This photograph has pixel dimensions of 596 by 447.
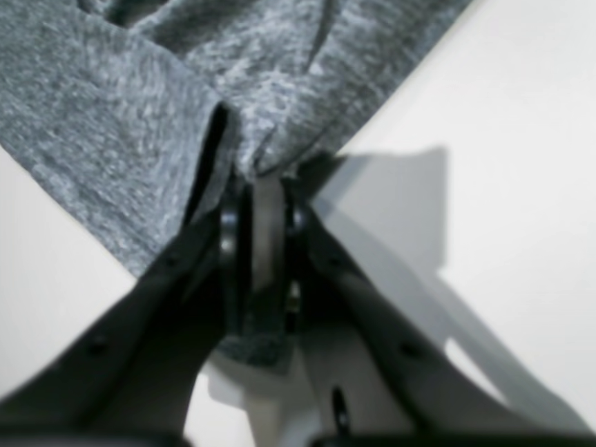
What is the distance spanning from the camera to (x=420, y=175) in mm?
106

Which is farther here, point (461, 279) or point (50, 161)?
point (50, 161)

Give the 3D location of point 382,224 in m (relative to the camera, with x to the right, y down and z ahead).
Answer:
(0.024, 0.000, 0.111)

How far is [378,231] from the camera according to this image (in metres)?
0.112

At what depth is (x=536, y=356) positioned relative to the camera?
0.321ft

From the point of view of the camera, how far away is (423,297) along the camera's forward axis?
0.352 ft

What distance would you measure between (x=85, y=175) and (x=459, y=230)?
15.3 cm

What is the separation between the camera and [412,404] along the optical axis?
0.054 m

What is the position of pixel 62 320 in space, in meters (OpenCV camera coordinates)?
(-0.122, 0.050, 0.182)

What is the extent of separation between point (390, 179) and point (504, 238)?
1.25 inches

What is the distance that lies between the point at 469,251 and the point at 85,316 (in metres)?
0.170

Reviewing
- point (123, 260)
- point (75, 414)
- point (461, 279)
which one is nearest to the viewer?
point (75, 414)

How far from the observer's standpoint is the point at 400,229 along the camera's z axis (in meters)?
0.109

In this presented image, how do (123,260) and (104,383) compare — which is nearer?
(104,383)

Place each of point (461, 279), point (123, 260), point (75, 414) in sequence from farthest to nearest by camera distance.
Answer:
1. point (123, 260)
2. point (461, 279)
3. point (75, 414)

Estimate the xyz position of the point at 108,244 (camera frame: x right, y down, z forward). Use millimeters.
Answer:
(-84, 9, 159)

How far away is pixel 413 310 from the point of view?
108 millimetres

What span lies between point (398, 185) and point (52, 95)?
165 millimetres

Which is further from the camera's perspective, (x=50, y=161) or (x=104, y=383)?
(x=50, y=161)

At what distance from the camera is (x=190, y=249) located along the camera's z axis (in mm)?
87

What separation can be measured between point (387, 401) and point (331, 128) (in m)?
0.075

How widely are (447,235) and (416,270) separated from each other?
0.013 metres

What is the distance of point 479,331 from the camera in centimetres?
10.2
